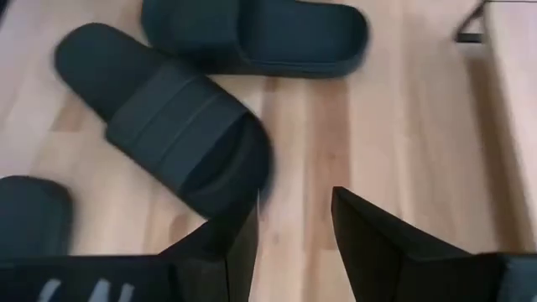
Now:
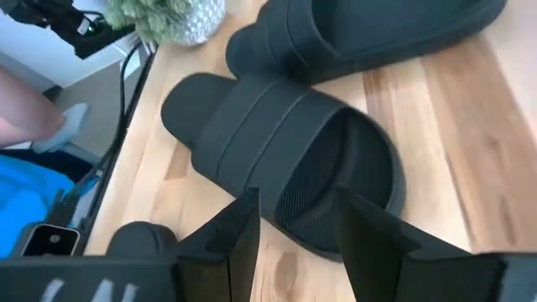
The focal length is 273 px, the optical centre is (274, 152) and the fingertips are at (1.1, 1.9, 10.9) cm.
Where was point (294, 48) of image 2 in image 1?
[212, 44]
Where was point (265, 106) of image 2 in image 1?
[183, 100]
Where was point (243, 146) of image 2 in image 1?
[161, 131]
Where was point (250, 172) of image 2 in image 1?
[164, 153]
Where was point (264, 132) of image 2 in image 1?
[180, 123]
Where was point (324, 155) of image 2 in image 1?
[222, 143]
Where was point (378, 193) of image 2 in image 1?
[257, 178]
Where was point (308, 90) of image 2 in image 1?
[220, 92]
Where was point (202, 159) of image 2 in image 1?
[118, 133]
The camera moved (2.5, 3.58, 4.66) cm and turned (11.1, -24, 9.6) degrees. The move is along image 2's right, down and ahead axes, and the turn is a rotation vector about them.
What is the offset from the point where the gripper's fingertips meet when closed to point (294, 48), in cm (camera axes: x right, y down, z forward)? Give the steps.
Same point in image 1: (212, 44)
Lens distortion: small
Without the rotation = (212, 44) rotated by (-11.1, 24, -9.6) degrees = (316, 105)
Shift in y = 105 - 48 = 57 px
Pixels from centre = 105 - 152 = -47 px
Depth = (focal length × move down - pixels from centre × move ahead) / shift = (273 × 3.58 - (-47) × 4.66) / 57 = (977.34 - (-219.02)) / 57 = 1196.36 / 57 = 21.0 cm
Right of the camera = (x - centre x) × depth / focal length = (294 - 274) × 21.0 / 273 = 1.5 cm
Down from the camera = (y - centre y) × depth / focal length = (48 - 152) × 21.0 / 273 = -8.0 cm
From the fingertips = (right, down, depth) - fingertips = (1.5, -8.0, 21.0) - (1.1, 1.9, 10.9) = (0.4, -9.9, 10.1) cm
Between the fingers? no
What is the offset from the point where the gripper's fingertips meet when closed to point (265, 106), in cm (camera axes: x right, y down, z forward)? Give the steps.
Same point in image 1: (183, 100)
Lens distortion: small
Without the rotation = (183, 100) rotated by (-11.1, 24, -9.6) degrees = (298, 161)
Shift in y = 161 - 106 = 55 px
Pixels from centre = 161 - 152 = 9 px
Depth = (focal length × move down - pixels from centre × move ahead) / shift = (273 × 3.58 - 9 × 4.66) / 55 = (977.34 - 41.94) / 55 = 935.4 / 55 = 17.0 cm
Right of the camera = (x - centre x) × depth / focal length = (265 - 274) × 17.0 / 273 = -0.6 cm
Down from the camera = (y - centre y) × depth / focal length = (106 - 152) × 17.0 / 273 = -2.9 cm
From the fingertips = (right, down, depth) - fingertips = (-0.6, -2.9, 17.0) - (1.1, 1.9, 10.9) = (-1.7, -4.8, 6.1) cm
Between the fingers? no
